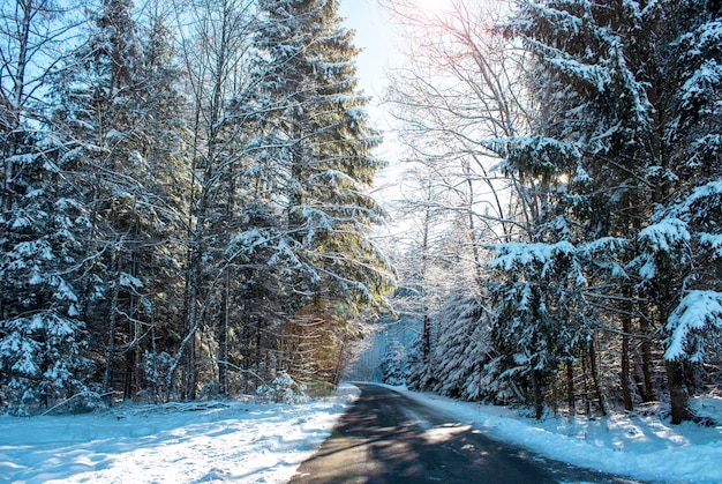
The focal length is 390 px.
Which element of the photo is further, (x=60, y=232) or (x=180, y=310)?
(x=180, y=310)

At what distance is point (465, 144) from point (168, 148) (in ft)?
29.1

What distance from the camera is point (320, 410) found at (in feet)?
37.4

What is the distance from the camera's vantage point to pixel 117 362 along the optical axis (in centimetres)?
1644

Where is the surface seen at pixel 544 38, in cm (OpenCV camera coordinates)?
(424, -468, 898)

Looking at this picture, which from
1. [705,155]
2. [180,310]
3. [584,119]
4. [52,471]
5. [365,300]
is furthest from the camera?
[180,310]

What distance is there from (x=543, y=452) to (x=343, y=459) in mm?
3329

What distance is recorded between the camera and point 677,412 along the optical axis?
746 centimetres

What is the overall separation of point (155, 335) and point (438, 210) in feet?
46.3

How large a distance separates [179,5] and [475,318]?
18.0m

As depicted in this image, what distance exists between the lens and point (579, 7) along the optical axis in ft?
27.3

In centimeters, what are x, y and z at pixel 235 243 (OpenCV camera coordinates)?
(-298, 3, 927)

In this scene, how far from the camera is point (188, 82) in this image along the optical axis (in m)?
11.5

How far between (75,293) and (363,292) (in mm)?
8514

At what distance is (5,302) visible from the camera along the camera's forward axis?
11.7m

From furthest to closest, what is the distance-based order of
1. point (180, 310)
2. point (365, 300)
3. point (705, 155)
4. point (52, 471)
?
point (180, 310)
point (365, 300)
point (705, 155)
point (52, 471)

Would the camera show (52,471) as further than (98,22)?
No

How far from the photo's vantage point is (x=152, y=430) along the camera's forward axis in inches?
279

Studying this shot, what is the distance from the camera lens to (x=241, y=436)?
6.77 meters

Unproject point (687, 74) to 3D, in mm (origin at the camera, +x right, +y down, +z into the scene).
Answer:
(6497, -3323, 7738)

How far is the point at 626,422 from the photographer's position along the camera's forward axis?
26.9 feet

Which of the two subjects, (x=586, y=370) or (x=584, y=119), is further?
(x=586, y=370)

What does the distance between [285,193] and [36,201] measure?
7270 mm
